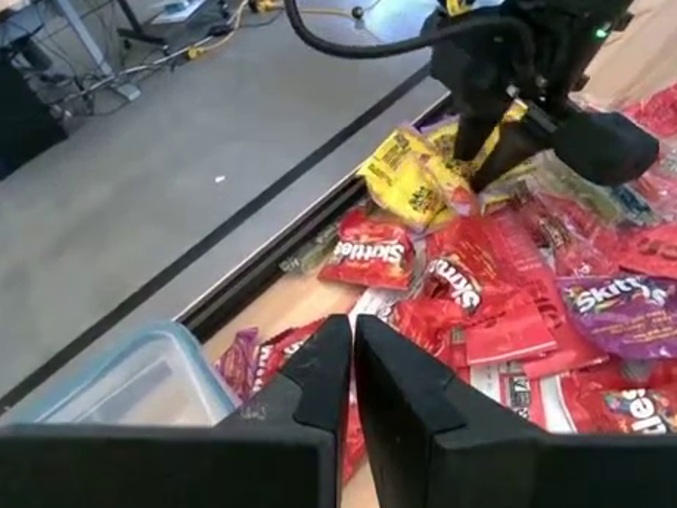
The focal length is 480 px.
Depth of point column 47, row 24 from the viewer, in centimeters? 295.7 centimeters
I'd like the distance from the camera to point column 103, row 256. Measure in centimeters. 186.9 centimeters
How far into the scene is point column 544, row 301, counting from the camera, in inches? 12.1 inches
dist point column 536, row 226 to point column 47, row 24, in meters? 3.610 meters
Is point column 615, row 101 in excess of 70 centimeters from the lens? Nope
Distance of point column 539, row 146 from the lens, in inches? 12.7 inches
